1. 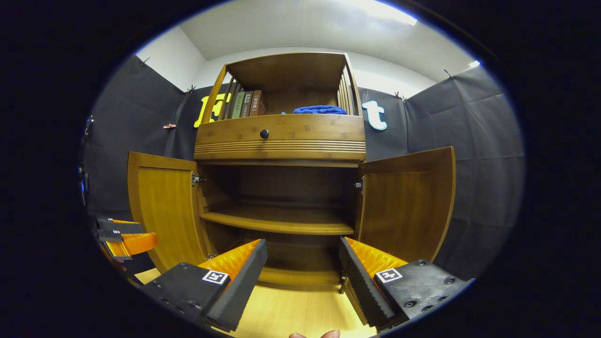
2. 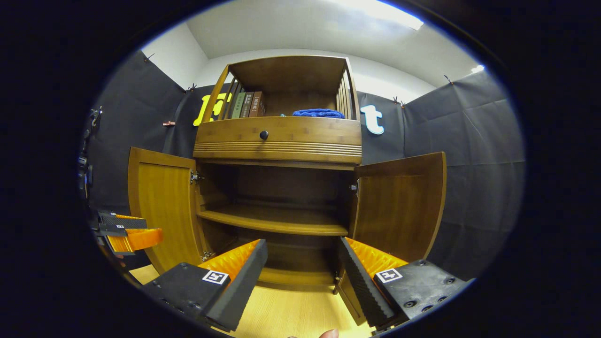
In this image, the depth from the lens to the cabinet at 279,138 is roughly 407 millimeters.
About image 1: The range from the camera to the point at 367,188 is 355 millimeters.
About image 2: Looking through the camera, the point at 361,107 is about 1002 millimeters away.
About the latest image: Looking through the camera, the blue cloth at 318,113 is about 499 millimeters away.
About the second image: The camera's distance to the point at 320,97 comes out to 824 millimeters.
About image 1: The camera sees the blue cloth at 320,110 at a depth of 478 millimeters.
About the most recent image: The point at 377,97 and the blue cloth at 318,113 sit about 934 millimeters from each other.
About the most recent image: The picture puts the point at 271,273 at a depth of 485 millimeters.
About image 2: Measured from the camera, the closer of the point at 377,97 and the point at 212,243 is the point at 212,243.
